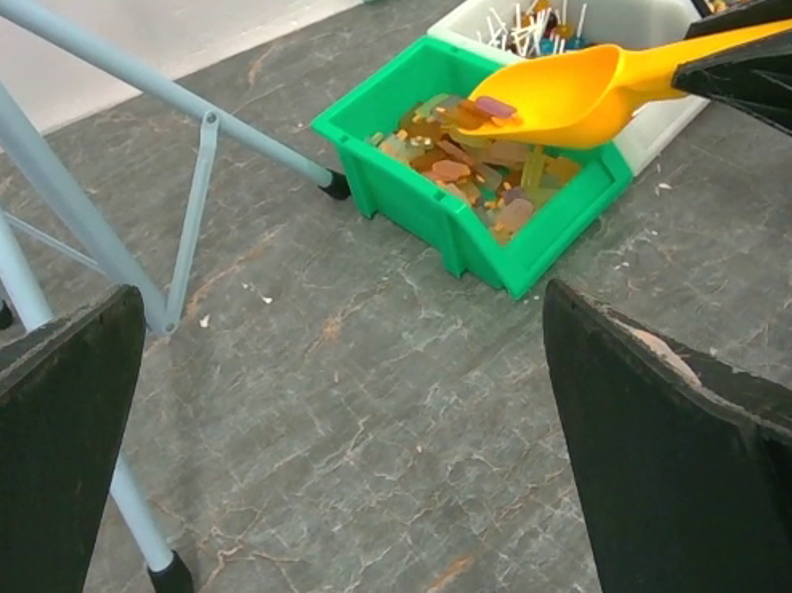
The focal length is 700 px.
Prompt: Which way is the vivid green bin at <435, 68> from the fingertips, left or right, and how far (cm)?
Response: For the vivid green bin at <435, 68>: 6.9 cm to the right.

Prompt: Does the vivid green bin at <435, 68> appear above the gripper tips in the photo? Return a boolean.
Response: True.

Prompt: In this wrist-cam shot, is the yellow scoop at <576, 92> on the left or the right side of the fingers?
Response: Confirmed: right.

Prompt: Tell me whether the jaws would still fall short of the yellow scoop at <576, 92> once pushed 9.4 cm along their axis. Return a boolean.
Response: True

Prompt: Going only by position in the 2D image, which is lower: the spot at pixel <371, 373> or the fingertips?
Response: The spot at pixel <371, 373> is lower in the 2D image.

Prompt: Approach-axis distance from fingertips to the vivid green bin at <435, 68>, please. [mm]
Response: I'd say 335 mm.

